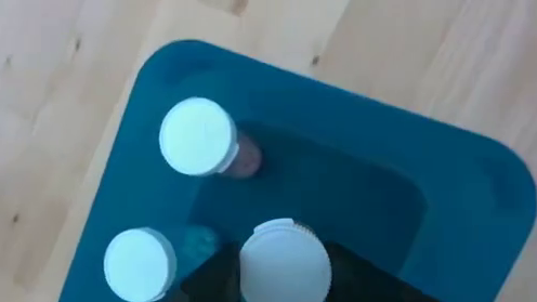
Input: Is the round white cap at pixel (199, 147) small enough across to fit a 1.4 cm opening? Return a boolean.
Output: False
